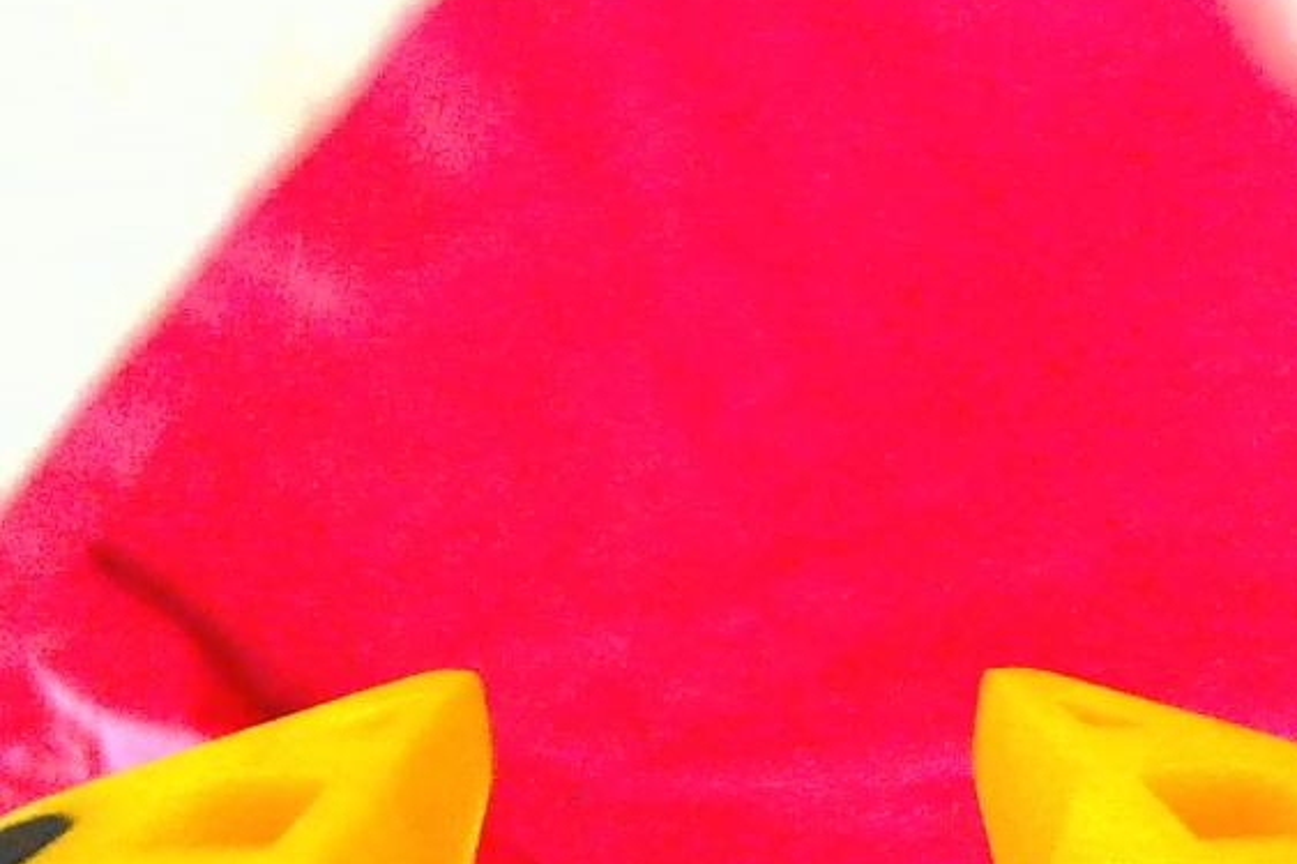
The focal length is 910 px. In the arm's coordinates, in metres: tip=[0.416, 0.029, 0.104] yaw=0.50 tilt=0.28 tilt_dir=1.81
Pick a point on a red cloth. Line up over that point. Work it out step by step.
Red cloth: at (821, 302)
Where the gripper would land: (693, 470)
Offset right in the picture ≈ 0.025 m
Offset up in the picture ≈ 0.034 m
Picture right, in the arm's axes = (cos(yaw), sin(yaw)) = (cos(0.50), sin(0.50)) = (0.878, 0.479)
Picture up, in the arm's axes = (-sin(yaw), cos(yaw)) = (-0.479, 0.878)
Move = offset right · picture right + offset up · picture up = 0.025 · (0.878, 0.479) + 0.034 · (-0.479, 0.878) = (0.006, 0.042) m
Target = tip + move = (0.416, 0.029) + (0.006, 0.042) = (0.422, 0.071) m
Distance to move = √(0.006² + 0.042²) = 0.042 m
Lined up to begin with (within 0.02 m)? 0.042 ≥ 0.02, so no
